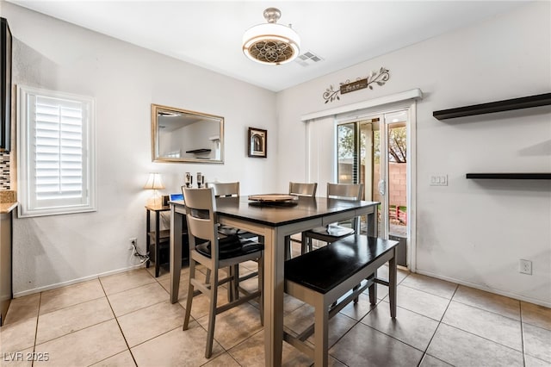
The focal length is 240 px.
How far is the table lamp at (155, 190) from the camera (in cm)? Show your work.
Edge pixels: (156, 172), (152, 207)
True size ≈ 42.8 cm
Size in the image = √((156 - 152)² + (207 - 172)²) = 35 px
Distance = focal length · true size / size in the image = 240 · 42.8 / 35 = 293.5 cm
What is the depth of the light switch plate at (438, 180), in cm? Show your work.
Edge pixels: (430, 180), (447, 180)
True size ≈ 20.4 cm
Size in the image = 447 - 430 = 17 px
Distance = focal length · true size / size in the image = 240 · 20.4 / 17 = 288.0 cm
